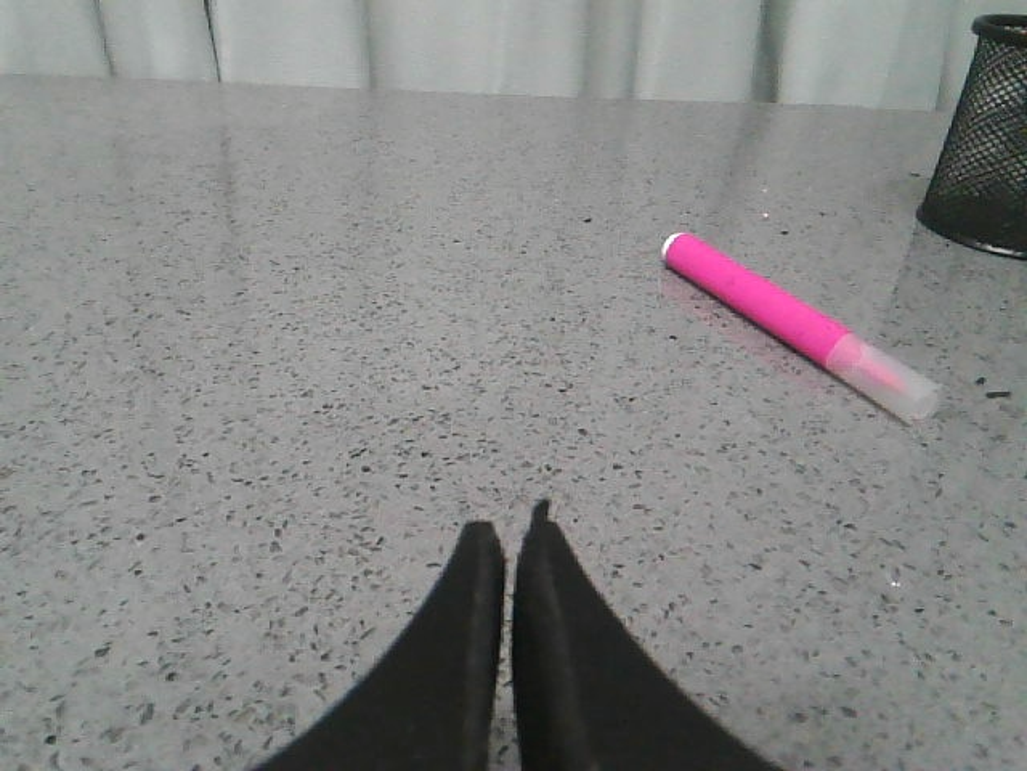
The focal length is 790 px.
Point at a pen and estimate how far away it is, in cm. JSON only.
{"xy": [819, 336], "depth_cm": 28.1}
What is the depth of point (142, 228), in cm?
35.5
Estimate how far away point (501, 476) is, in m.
0.224
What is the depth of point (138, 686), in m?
0.163
